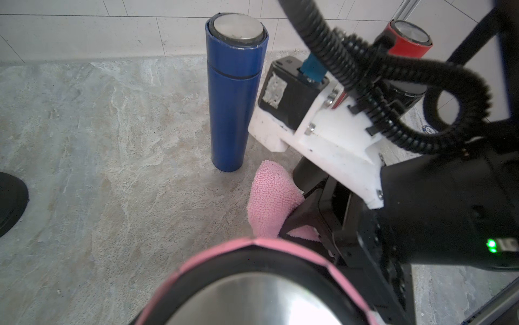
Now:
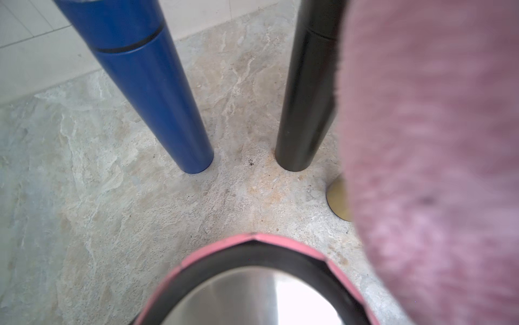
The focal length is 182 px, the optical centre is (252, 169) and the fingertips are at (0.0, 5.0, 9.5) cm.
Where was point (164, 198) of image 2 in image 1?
[196, 185]
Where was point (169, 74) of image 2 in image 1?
[248, 99]
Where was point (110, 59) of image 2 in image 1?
[219, 78]
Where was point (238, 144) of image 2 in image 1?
[264, 157]
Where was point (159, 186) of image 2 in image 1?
[194, 174]
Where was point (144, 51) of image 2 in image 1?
[242, 82]
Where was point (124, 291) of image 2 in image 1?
[152, 254]
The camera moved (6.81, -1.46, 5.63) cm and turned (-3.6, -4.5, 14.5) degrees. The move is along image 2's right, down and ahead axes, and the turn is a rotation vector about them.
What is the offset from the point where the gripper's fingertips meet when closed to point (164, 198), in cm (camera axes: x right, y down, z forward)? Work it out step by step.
Same point in image 1: (196, 185)
Lens distortion: small
With the camera's turn undone = (196, 185) rotated by (3.6, 4.5, -14.5) degrees = (216, 185)
Disparity in x = 216 - 164 = 52 px
Pixels from centre = 216 - 252 = -36 px
Depth = (focal length * move right - pixels from centre * move ahead) / disparity = (182 * 6.81 - (-36) * 5.63) / 52 = (1239.42 - (-202.68)) / 52 = 1442.1 / 52 = 27.7 cm
Right of the camera ~ -13.4 cm
Down from the camera ~ 4.1 cm
Offset = (right, down, depth) - fingertips = (-13.4, 4.1, 27.7) - (0.0, 5.0, 9.5) = (-13.4, -0.9, 18.2) cm
Between the fingers? no
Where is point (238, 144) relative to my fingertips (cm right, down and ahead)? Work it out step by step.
Same point in image 1: (264, 157)
Lens distortion: small
With the camera's turn undone = (264, 157) rotated by (3.6, 4.5, -14.5) degrees = (274, 141)
Disparity in x = 274 - 238 = 36 px
Pixels from centre = 274 - 252 = 22 px
Depth = (focal length * move right - pixels from centre * move ahead) / disparity = (182 * 6.81 - 22 * 5.63) / 36 = (1239.42 - 123.86) / 36 = 1115.56 / 36 = 31.0 cm
Right of the camera ~ -2.3 cm
Down from the camera ~ -4.1 cm
Offset = (right, down, depth) - fingertips = (-2.3, -4.1, 31.0) - (0.0, 5.0, 9.5) = (-2.3, -9.1, 21.5) cm
Between the fingers? no
